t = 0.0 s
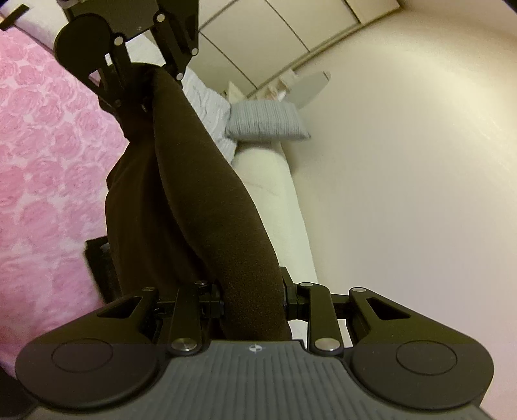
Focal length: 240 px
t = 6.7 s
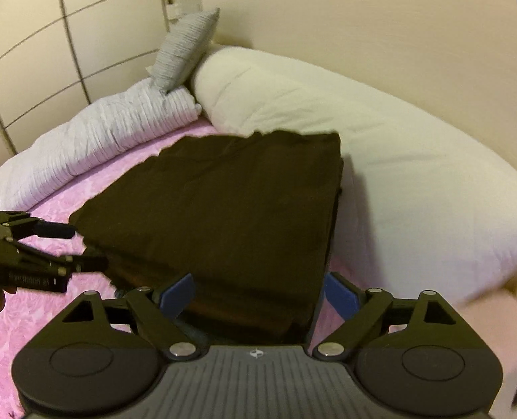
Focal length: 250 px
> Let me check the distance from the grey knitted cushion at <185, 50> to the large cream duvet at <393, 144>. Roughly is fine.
~82 centimeters
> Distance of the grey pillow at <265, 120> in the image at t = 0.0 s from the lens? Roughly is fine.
~103 centimeters
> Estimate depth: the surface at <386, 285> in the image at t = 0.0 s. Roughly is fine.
~63 centimeters
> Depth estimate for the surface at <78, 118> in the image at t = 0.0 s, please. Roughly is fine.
~57 centimeters
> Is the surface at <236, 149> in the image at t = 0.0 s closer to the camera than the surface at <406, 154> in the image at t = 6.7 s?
No
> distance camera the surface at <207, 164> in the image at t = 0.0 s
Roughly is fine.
~12 centimeters
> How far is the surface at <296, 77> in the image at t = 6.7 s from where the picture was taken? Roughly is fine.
~51 centimeters
